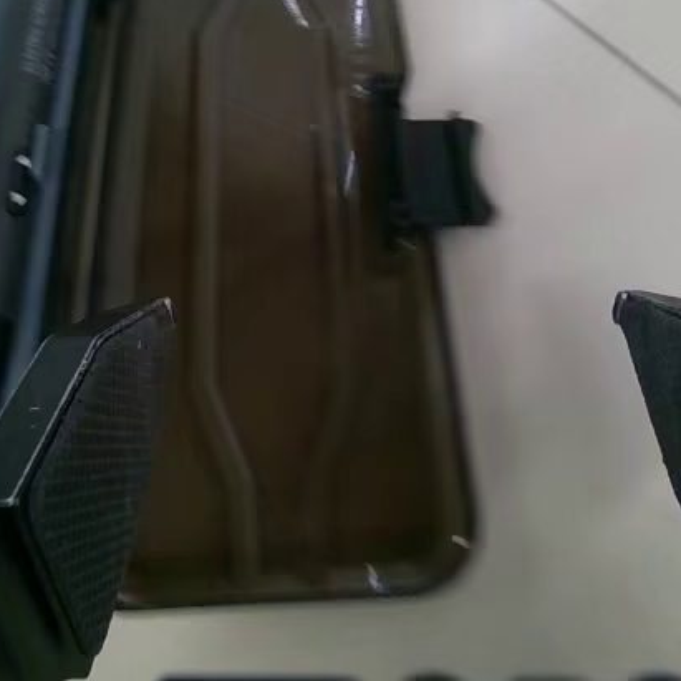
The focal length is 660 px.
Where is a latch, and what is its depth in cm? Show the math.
Position in the image: (436, 171)
Edge pixels: (378, 159), (472, 147)
Apparent size = √((472 − 378)² + (159 − 147)²) = 95 px
Real size ≈ 2.6 cm
Distance = focal length × real size / apparent size = 660 × 2.6 / 95 = 18.1 cm
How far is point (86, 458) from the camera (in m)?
0.068
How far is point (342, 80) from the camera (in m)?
0.186
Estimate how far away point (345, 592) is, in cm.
12.0
